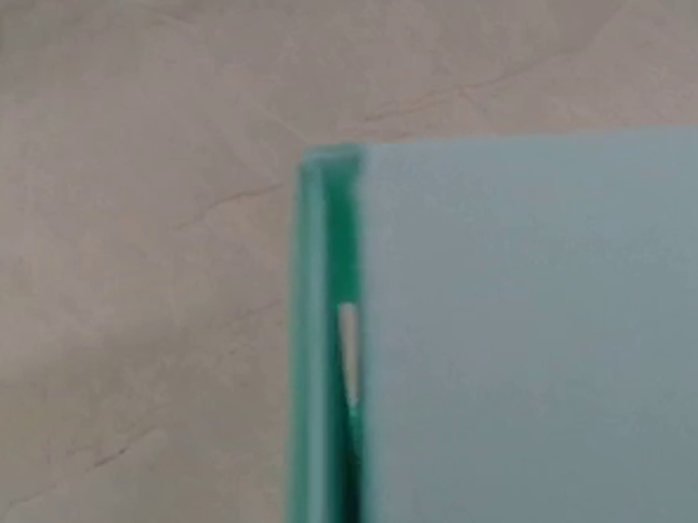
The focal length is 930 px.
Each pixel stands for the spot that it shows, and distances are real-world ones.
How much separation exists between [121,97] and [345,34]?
5.9 cm

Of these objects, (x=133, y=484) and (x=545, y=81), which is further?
(x=545, y=81)

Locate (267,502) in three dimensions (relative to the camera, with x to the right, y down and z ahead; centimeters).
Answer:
(-1.9, 5.8, 22.0)

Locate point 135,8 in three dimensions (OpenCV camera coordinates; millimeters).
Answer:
(-49, -58, 213)

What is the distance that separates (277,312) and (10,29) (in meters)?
0.087

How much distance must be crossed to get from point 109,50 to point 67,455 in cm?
9.1

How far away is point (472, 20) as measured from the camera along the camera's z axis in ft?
0.812

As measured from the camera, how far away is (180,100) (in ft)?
0.710

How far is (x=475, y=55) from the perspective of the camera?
24.7 cm

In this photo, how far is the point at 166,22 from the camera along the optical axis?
0.709ft

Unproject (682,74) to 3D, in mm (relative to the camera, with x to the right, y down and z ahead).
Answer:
(99, -56, 275)

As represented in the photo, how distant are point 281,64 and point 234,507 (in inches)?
4.20

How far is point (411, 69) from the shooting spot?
0.787ft

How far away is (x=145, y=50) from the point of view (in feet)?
0.701

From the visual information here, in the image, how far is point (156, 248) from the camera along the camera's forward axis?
213 millimetres

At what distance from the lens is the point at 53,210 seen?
20.5cm

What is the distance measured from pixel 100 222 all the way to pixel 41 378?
0.120 feet

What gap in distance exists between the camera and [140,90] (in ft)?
0.699

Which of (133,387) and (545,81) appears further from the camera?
(545,81)

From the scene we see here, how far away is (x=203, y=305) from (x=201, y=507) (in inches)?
1.85
